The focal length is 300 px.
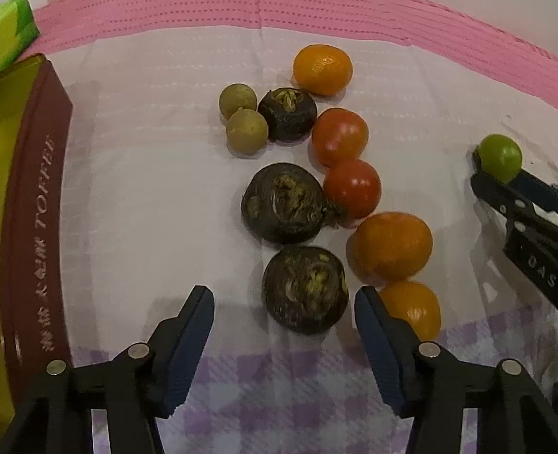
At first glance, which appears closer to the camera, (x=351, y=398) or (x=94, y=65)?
(x=351, y=398)

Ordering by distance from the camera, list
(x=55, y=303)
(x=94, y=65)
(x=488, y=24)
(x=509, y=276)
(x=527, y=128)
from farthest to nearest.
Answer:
(x=488, y=24)
(x=527, y=128)
(x=94, y=65)
(x=509, y=276)
(x=55, y=303)

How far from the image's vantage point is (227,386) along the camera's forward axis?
0.118 m

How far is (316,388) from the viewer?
0.122 meters

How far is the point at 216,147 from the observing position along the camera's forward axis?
0.534 ft

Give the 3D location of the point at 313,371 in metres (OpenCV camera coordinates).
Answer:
(0.015, 0.067, 0.125)

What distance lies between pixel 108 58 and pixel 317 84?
0.173m

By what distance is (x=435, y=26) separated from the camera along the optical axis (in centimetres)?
26.7

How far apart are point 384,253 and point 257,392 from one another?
0.277ft

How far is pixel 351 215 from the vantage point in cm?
14.3

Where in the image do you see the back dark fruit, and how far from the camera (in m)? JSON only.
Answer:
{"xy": [288, 113], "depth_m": 0.157}

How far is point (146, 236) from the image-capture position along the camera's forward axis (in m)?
0.139

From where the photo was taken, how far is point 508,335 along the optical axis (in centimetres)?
14.0

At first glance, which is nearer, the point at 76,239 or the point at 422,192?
the point at 76,239

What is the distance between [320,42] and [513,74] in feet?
0.950

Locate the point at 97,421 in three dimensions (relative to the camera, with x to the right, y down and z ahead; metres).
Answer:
(-0.087, 0.095, 0.101)

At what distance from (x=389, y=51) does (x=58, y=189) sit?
282 mm

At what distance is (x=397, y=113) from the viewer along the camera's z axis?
0.629ft
